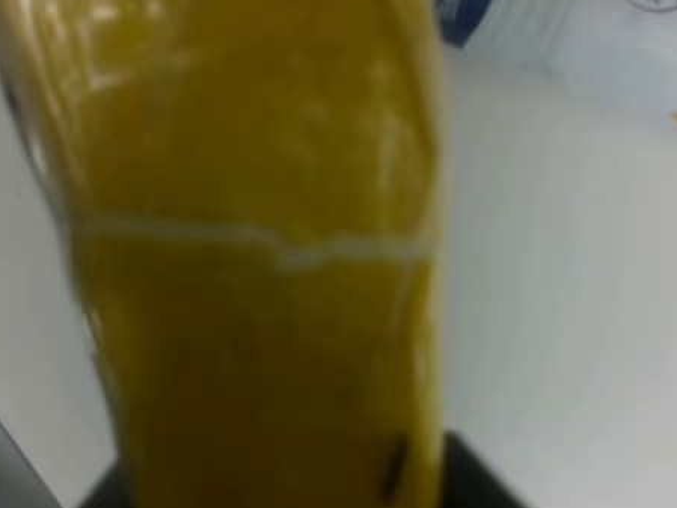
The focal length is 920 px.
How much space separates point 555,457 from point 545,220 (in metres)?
0.076

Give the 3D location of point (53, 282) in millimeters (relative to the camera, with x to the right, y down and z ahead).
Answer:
(-94, 10, 309)

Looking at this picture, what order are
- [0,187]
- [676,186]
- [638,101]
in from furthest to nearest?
1. [0,187]
2. [676,186]
3. [638,101]

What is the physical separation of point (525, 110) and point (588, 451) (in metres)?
0.109

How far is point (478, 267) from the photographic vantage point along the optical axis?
288mm

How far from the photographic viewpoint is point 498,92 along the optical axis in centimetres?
27.9

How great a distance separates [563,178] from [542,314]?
0.042 metres

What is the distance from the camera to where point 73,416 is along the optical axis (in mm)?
316

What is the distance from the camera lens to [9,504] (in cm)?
48.1

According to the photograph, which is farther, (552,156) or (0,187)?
(0,187)

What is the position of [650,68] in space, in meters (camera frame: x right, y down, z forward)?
(0.080, -0.047, 0.239)

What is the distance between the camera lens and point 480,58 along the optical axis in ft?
0.913

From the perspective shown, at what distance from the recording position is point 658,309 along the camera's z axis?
282 millimetres

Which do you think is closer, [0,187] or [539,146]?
[539,146]

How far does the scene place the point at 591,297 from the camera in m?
0.284

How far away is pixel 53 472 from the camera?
1.048ft

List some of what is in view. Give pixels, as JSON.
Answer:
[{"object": "banana", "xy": [264, 294]}]

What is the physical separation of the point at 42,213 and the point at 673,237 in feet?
0.653
